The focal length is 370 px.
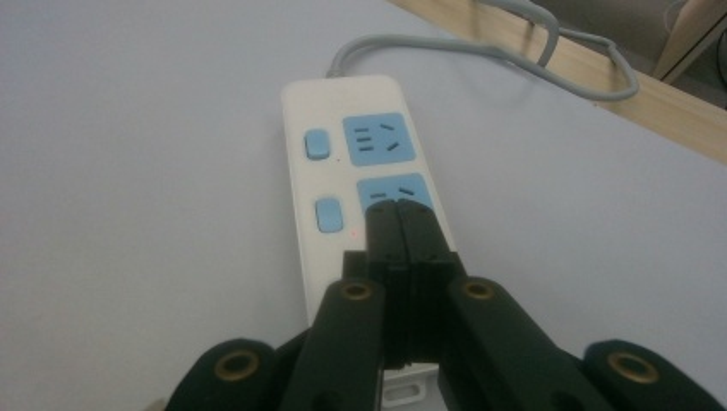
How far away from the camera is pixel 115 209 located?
20.0cm

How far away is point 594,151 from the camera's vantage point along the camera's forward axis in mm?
251

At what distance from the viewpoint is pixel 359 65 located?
0.895 ft

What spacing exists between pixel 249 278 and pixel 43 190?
12.6cm

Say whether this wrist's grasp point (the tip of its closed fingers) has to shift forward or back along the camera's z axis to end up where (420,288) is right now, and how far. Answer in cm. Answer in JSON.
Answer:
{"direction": "back", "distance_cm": 2.9}

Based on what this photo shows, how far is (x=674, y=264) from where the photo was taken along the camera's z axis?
0.213 m

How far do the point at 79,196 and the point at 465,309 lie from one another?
0.221 m

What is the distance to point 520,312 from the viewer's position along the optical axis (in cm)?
6.7

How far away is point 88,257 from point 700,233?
1.133ft

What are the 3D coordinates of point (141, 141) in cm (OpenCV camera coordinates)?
(-13.4, -3.9, 22.3)

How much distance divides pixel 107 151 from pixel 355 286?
0.211 meters

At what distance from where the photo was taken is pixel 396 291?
83 millimetres

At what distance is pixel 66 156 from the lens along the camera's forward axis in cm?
21.4

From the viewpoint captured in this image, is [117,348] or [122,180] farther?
[122,180]

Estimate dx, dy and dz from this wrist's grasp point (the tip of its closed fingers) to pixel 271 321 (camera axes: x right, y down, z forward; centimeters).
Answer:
(-5.2, 4.9, 6.6)

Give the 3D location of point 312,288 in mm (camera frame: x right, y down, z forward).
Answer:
(-21, 35, 158)

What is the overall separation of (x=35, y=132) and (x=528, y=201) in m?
0.299

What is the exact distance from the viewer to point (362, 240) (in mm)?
170

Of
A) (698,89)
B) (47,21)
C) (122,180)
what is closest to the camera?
(122,180)

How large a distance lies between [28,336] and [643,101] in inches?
17.28

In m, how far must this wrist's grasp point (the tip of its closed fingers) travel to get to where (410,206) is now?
0.015

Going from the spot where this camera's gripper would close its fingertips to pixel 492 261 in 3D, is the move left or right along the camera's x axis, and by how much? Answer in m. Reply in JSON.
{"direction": "right", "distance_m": 0.062}

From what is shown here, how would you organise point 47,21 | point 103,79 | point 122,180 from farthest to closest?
point 47,21, point 103,79, point 122,180

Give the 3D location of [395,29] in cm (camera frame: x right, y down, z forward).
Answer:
(2.6, -14.1, 29.9)

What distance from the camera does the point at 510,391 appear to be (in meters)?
0.050

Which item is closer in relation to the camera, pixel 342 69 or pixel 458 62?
pixel 342 69
